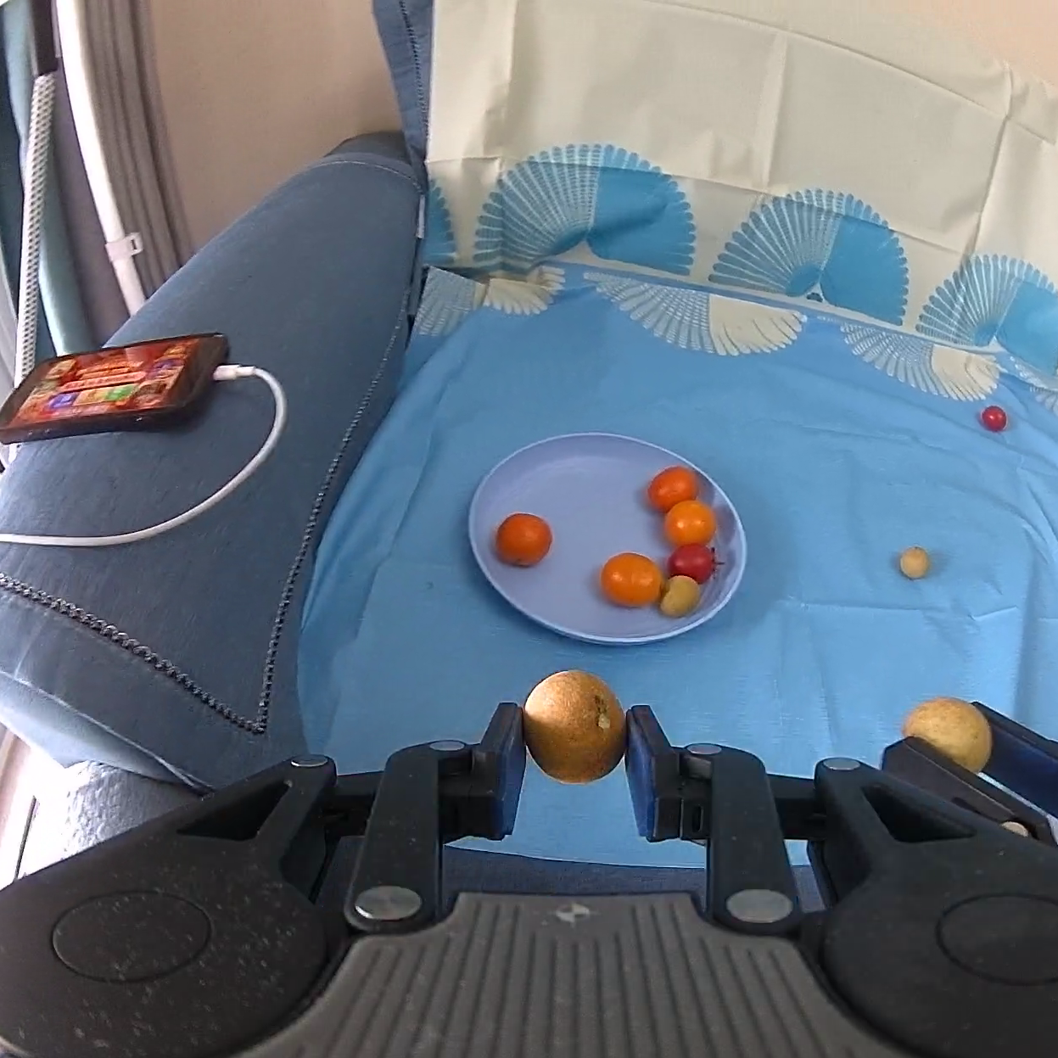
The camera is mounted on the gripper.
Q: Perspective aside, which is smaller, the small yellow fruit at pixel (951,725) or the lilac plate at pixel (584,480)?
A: The small yellow fruit
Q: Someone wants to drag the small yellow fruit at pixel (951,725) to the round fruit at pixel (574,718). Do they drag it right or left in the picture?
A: Left
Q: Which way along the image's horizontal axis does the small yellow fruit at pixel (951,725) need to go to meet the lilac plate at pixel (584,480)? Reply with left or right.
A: Left
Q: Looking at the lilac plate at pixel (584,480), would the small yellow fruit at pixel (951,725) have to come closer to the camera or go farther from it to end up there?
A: Farther
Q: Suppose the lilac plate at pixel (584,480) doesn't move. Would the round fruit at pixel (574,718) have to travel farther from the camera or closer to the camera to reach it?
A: Farther
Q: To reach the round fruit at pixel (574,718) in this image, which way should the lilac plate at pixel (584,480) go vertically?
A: Down
